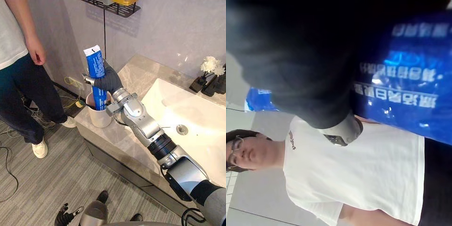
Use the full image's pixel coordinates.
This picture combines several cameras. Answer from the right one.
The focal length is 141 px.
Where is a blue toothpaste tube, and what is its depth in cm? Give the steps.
Pixel: (430, 89)
Edges: (427, 14), (427, 137)
Span in pixels = 137 − 14 = 123 px
Actual span ≈ 5.5 cm
Depth = focal length × actual span ÷ span in pixels = 141 × 5.5 ÷ 123 = 6.3 cm
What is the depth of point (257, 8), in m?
0.039
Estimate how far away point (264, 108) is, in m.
0.127
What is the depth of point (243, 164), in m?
0.545
